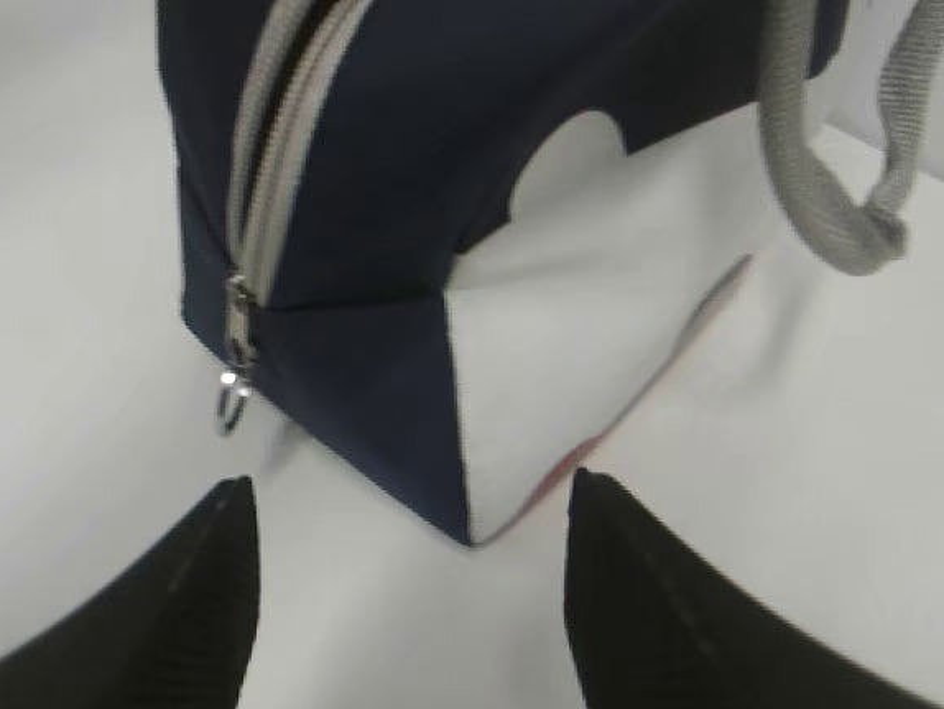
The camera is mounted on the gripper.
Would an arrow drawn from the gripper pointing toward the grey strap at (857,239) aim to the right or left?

Right.

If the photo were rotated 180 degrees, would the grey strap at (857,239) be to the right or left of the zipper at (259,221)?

Left.

